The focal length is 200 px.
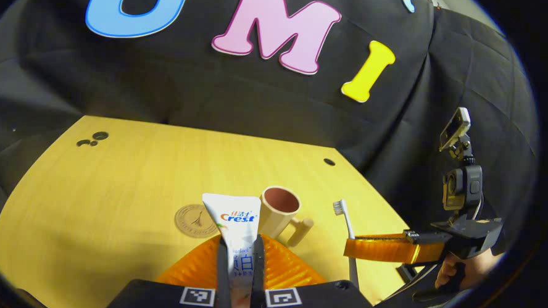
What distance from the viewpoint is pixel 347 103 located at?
2.397ft

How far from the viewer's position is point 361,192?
66.3cm

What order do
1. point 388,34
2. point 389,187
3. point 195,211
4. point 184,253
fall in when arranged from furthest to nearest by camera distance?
point 389,187
point 388,34
point 195,211
point 184,253

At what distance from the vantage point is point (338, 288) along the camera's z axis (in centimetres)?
6.5

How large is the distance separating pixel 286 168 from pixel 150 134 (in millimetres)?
447

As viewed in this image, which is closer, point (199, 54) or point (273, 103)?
point (199, 54)

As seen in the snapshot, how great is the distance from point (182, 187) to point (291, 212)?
0.806ft

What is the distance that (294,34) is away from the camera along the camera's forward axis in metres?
0.51

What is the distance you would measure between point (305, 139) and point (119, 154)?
0.66m

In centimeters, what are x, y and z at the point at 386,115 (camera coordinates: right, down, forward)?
(55.2, -20.3, 83.3)

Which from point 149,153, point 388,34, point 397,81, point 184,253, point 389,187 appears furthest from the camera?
point 389,187

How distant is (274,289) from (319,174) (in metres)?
0.62

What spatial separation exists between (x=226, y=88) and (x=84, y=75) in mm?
471

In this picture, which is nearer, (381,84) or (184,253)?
(184,253)

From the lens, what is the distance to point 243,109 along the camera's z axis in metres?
0.64

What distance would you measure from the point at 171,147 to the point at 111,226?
0.32 meters

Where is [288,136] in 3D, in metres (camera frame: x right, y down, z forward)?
(0.057, -0.078, 0.762)

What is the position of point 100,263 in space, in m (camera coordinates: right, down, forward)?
(-0.254, 0.197, 0.166)

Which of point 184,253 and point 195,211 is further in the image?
point 195,211

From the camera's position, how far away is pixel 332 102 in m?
0.71

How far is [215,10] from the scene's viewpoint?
383 millimetres

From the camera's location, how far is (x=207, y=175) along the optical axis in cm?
46.6

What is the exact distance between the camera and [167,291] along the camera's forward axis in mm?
54
